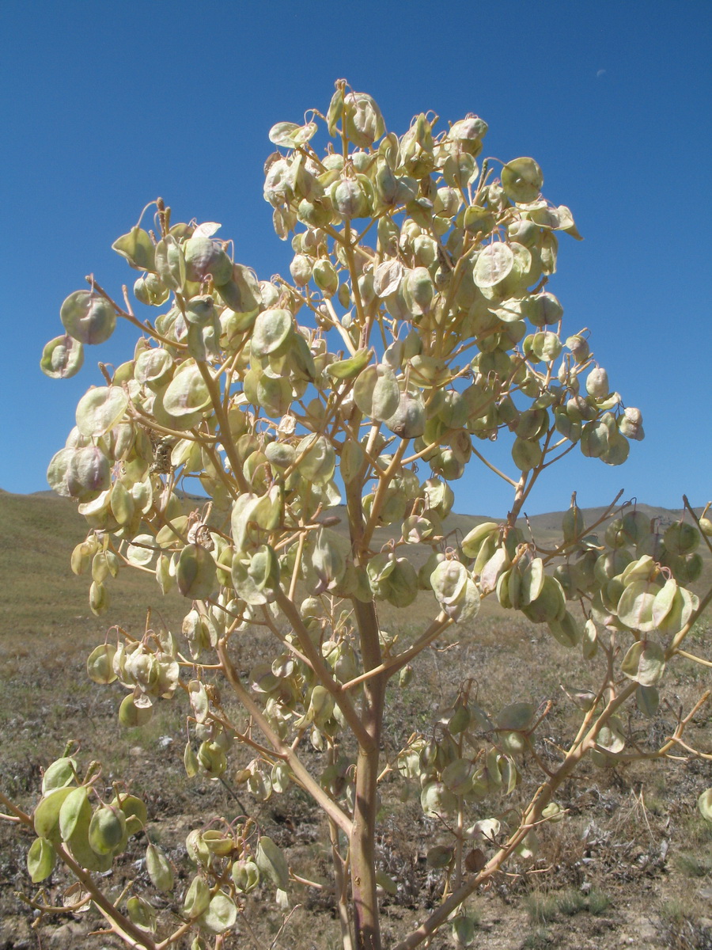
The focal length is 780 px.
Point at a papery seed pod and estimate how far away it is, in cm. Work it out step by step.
Position in the image: (49, 813)
Edge pixels: (42, 837), (58, 788)
Span in the image = sqrt((58 - 42)**2 + (837 - 788)**2) = 52 px
Real span ~ 2.5 cm
Depth = focal length * real span / span in the image = 780 * 2.5 / 52 = 37.5 cm
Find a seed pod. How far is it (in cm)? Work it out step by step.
Position in the image: (74, 811)
Edge pixels: (62, 840), (85, 785)
Span in the image = sqrt((85 - 62)**2 + (840 - 785)**2) = 60 px
Real span ~ 2.7 cm
Depth = focal length * real span / span in the image = 780 * 2.7 / 60 = 35.1 cm
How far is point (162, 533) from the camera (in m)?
0.47
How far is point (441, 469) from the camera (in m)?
0.51
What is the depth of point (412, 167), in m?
0.46
